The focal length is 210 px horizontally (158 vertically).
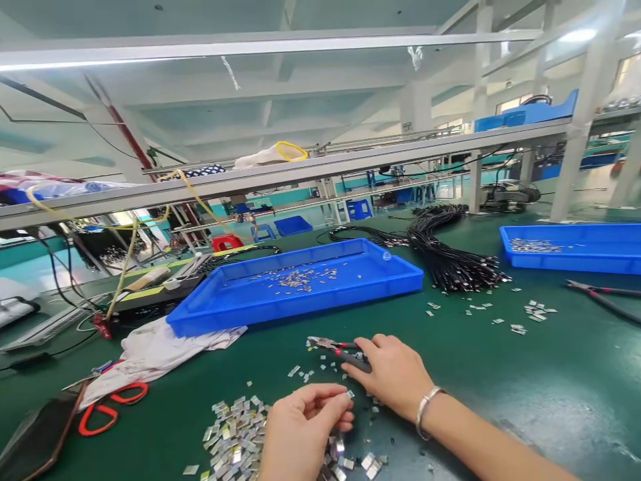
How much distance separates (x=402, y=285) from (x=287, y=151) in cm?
46.8

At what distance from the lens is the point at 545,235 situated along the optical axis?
0.64 m

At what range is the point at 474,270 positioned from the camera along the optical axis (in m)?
0.48

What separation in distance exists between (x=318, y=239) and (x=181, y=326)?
2.506 feet

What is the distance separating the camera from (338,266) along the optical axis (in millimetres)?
707

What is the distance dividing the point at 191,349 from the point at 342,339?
0.982ft

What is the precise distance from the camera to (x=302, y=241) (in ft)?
3.65

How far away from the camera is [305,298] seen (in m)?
0.45

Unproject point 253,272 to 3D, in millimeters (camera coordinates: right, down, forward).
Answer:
(-243, 153, 765)

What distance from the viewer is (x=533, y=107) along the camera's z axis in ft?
2.20

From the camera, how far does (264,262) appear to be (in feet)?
2.55

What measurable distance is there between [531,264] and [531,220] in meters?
0.50

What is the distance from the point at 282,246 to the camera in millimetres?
1117

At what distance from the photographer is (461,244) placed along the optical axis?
929 mm

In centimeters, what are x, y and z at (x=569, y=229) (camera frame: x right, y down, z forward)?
(72.9, -4.6, 60.7)

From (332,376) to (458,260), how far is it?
0.42 m

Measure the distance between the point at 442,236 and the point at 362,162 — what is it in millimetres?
737

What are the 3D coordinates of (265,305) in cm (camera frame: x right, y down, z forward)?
(-11.4, 17.9, 43.9)
